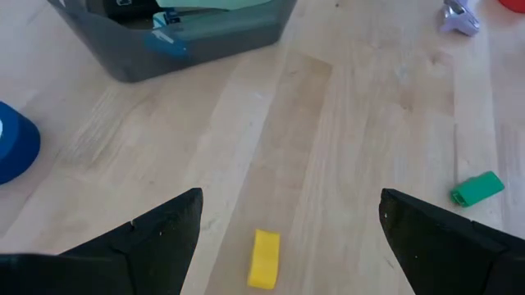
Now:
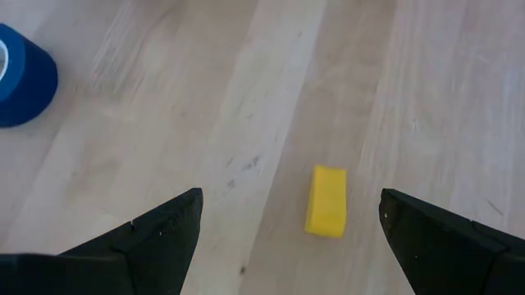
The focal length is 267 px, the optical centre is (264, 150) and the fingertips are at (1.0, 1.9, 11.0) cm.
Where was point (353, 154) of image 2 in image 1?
[286, 220]
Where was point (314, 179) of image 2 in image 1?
[255, 240]
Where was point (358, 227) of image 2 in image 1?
[289, 281]
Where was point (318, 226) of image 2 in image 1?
[256, 279]
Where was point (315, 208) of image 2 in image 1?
[254, 265]
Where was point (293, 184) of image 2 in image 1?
[238, 245]
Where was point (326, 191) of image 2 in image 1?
[263, 251]
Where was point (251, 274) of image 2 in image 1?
out of view
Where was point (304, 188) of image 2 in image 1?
[247, 250]
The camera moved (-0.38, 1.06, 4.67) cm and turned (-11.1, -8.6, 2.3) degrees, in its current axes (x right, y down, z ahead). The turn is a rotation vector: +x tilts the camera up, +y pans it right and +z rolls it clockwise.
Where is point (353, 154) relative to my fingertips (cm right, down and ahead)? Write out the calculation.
Match in image 1: (286, 220)
Lens distortion: small
With the camera's turn undone = (286, 220) rotated by (11.1, 8.6, -2.3) degrees = (328, 166)
Shift in x = 328 - 353 = -25 px
Pixels from centre = 328 - 264 = 64 px
Depth = (focal length * move right - pixels from centre * move ahead) / shift = (267 * (-0.38) - 64 * 4.67) / (-25) = (-101.46 - 298.88) / (-25) = -400.34 / (-25) = 16.0 cm
Right of the camera = (x - centre x) * depth / focal length = (353 - 264) * 16.0 / 267 = 5.3 cm
Down from the camera = (y - centre y) * depth / focal length = (154 - 150) * 16.0 / 267 = 0.2 cm
From the fingertips = (right, down, depth) - fingertips = (5.3, 0.2, 16.0) - (1.0, 1.9, 11.0) = (4.3, -1.7, 5.0) cm
Would the fingertips close on that exact spot? no
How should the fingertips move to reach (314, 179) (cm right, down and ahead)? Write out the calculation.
Match in image 1: (255, 240)
Lens distortion: small
With the camera's turn undone = (255, 240) rotated by (11.1, 8.6, -2.3) degrees = (297, 185)
Shift in x = 297 - 314 = -17 px
Pixels from centre = 297 - 264 = 33 px
Depth = (focal length * move right - pixels from centre * move ahead) / shift = (267 * (-0.38) - 33 * 4.67) / (-17) = (-101.46 - 154.11) / (-17) = -255.57 / (-17) = 15.0 cm
Right of the camera = (x - centre x) * depth / focal length = (314 - 264) * 15.0 / 267 = 2.8 cm
Down from the camera = (y - centre y) * depth / focal length = (179 - 150) * 15.0 / 267 = 1.6 cm
From the fingertips = (right, down, depth) - fingertips = (2.8, 1.6, 15.0) - (1.0, 1.9, 11.0) = (1.8, -0.3, 4.0) cm
Would the fingertips close on that exact spot? no
